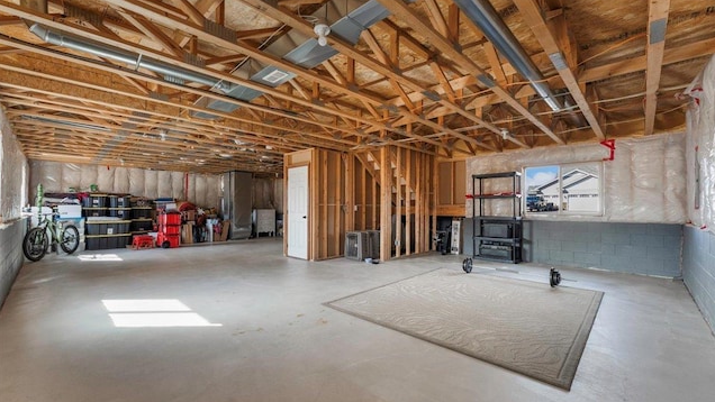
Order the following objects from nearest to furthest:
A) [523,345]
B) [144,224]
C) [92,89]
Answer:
[523,345] → [92,89] → [144,224]

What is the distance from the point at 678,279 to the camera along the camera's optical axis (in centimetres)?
545

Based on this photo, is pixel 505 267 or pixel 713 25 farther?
pixel 505 267

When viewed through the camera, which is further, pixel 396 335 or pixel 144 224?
pixel 144 224

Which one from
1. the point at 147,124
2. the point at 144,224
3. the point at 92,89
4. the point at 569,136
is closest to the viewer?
the point at 92,89

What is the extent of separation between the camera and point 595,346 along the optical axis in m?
2.79

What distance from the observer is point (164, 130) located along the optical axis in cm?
626

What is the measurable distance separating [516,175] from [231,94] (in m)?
6.21

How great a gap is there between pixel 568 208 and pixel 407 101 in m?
4.83

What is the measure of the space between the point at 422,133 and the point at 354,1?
17.3ft

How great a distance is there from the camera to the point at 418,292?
177 inches

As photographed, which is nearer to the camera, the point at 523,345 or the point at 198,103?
the point at 523,345

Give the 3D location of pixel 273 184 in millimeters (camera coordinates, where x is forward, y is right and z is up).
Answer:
(14382, -3813, 742)

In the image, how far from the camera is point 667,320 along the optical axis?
3414 millimetres

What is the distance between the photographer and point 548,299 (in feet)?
13.7

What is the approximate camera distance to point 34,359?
8.22 ft

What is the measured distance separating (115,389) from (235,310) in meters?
1.60

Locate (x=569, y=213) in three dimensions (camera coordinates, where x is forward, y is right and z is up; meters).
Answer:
(6.78, 4.57, -0.28)

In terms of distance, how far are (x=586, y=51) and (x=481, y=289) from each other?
3.26m

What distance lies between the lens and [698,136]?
13.0ft

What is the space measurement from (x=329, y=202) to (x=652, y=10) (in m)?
6.28

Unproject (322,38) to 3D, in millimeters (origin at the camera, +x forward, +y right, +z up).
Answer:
(2398, -269, 1232)

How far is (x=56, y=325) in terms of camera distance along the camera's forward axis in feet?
10.6
